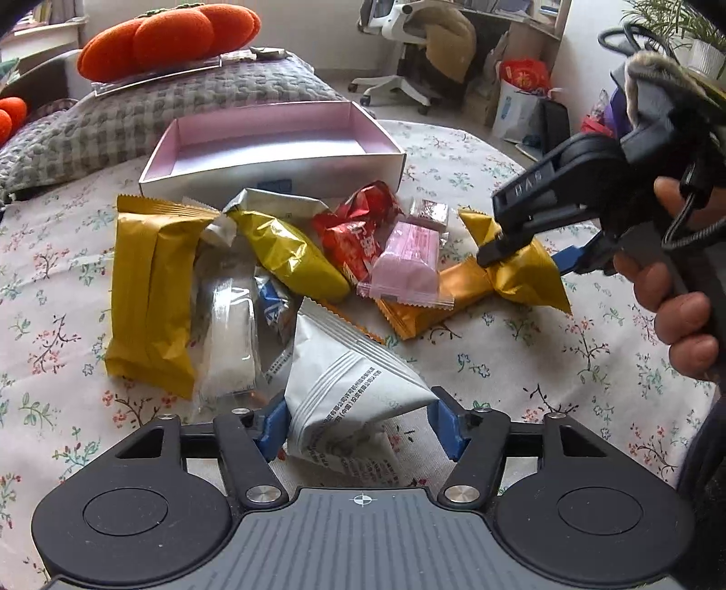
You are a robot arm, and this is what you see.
The distance from the camera to the surface at (x=555, y=384) is 20.1 cm.
Seen from the camera, the white packet near (x=349, y=386) lies at a depth of 11.9 cm.
The empty pink-lined box near (x=272, y=150) lies at a distance from the white packet near (x=349, y=386) of about 35.1 cm.
Comparing the empty pink-lined box near (x=272, y=150) with the surface at (x=142, y=206), the object at greater depth is the empty pink-lined box near (x=272, y=150).
The real-world distance between the surface at (x=142, y=206) and the surface at (x=179, y=199) is approximately 8.1 cm.
The picture puts the surface at (x=400, y=456) at a depth of 16.3 cm.
